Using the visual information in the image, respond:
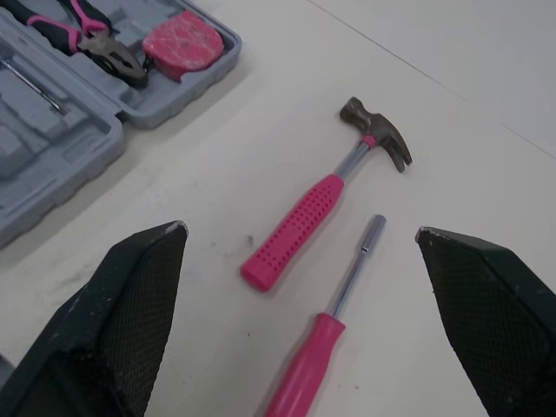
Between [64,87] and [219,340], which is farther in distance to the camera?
[64,87]

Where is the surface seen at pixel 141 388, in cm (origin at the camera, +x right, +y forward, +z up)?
(-2.8, 6.9, -3.7)

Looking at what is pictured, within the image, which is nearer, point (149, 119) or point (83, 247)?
point (83, 247)

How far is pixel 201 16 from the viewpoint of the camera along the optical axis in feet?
0.956

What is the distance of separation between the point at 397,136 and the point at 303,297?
0.509 ft

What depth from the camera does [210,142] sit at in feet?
0.847

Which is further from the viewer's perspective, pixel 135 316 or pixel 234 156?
pixel 234 156

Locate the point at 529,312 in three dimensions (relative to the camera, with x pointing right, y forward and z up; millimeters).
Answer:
(45, 59, -18)

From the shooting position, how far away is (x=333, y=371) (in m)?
0.207

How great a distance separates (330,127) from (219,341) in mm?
189

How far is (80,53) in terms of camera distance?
0.256m

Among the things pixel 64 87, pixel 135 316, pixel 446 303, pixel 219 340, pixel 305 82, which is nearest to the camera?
pixel 135 316

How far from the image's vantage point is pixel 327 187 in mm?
249

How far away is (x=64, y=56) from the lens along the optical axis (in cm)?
25.2

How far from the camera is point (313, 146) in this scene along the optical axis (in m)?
0.275

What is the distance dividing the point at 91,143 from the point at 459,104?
1.074 ft

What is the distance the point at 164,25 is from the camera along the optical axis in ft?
0.910

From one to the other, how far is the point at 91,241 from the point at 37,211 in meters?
0.035

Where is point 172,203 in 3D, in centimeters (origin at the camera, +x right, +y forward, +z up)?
(-7.3, 23.4, 0.5)

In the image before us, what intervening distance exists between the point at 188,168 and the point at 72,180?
0.074 m

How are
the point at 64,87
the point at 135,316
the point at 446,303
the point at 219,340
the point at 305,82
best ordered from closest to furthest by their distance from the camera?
the point at 135,316, the point at 446,303, the point at 219,340, the point at 64,87, the point at 305,82

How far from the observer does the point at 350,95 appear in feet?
1.005

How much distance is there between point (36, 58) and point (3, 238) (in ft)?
0.445
